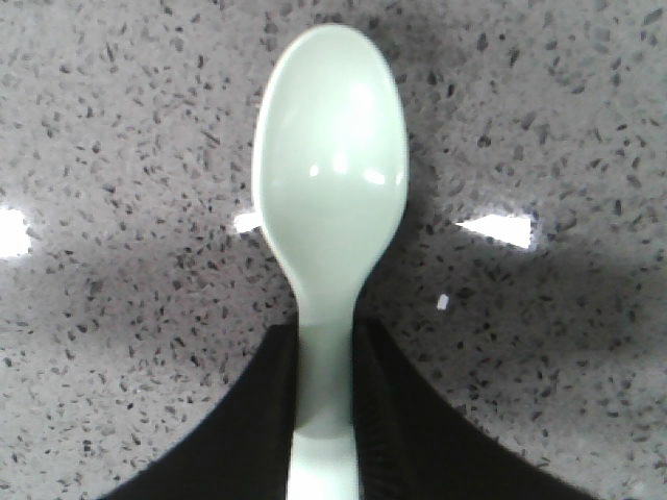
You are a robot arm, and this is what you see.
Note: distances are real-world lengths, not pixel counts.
the point at column 508, row 139 → the point at column 43, row 66 length:
11.2 centimeters
camera depth of the point at column 43, row 66:
12.7 centimeters
depth at the point at column 627, row 263:
12.3 centimeters
range to the point at column 508, row 139:
12.0 centimeters
the point at column 250, row 134 observed depth:
12.5 centimeters
